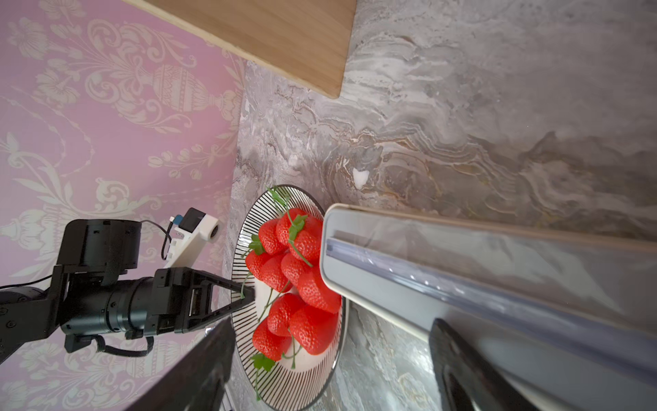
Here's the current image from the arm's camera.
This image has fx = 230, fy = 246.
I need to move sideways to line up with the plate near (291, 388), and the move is 0.04 m to the left.
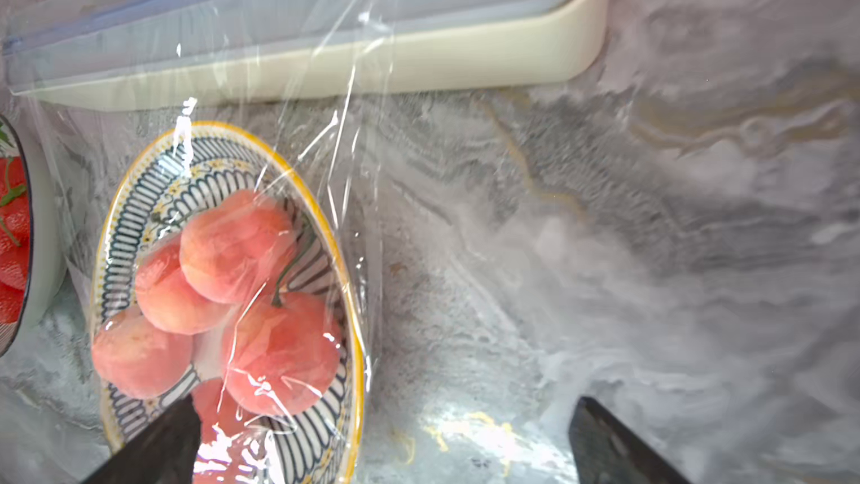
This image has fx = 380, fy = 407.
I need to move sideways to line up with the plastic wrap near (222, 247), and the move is 0.07 m to the left.
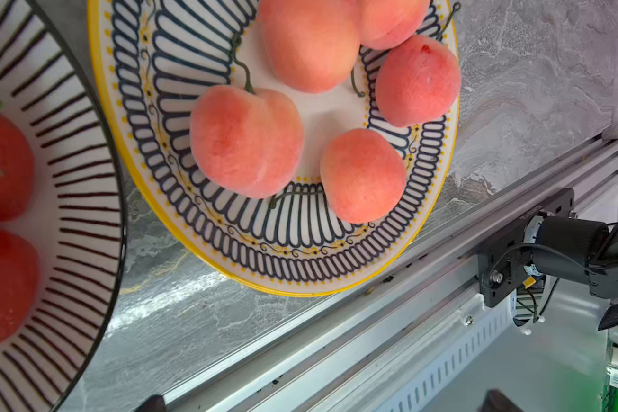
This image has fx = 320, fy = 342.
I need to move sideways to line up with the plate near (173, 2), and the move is 0.07 m to the left.
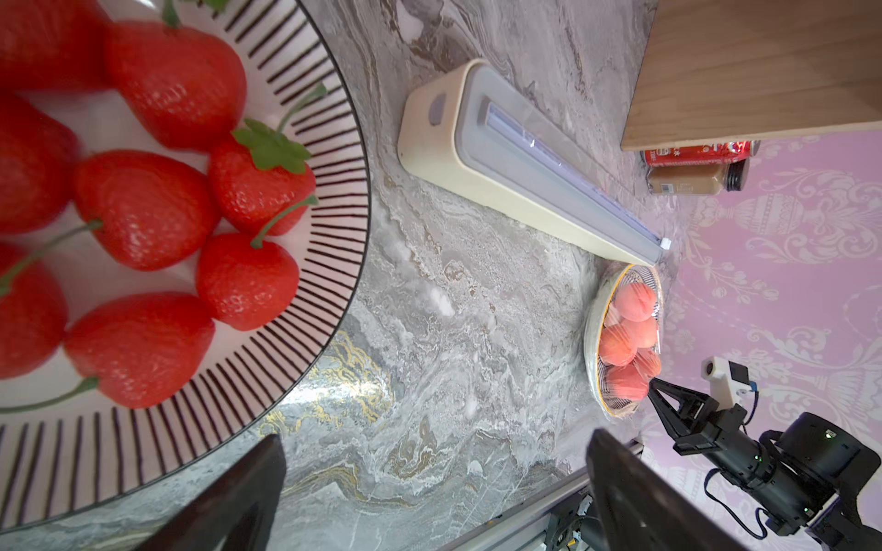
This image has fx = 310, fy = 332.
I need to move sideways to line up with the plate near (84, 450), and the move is 0.13 m to the left.
